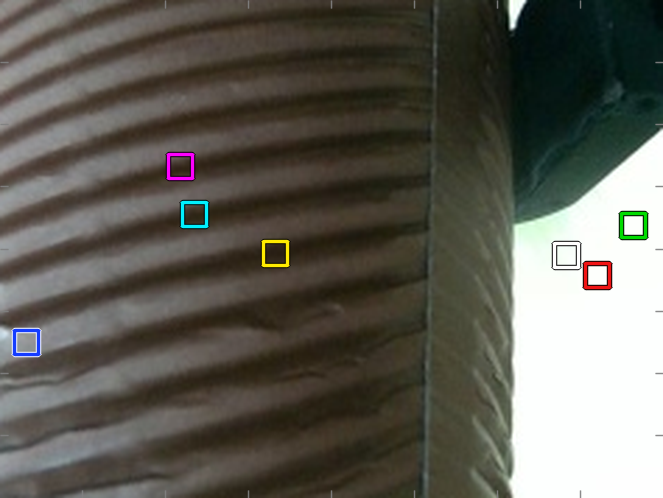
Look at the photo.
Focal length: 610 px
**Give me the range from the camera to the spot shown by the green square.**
20.2 cm

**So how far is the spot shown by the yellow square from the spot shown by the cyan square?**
0.8 cm

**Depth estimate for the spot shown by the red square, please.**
23.0 cm

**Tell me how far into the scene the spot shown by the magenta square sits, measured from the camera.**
5.2 cm

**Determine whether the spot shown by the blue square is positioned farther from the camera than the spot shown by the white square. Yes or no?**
no

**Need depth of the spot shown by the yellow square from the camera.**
5.1 cm

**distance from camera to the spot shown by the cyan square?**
5.1 cm

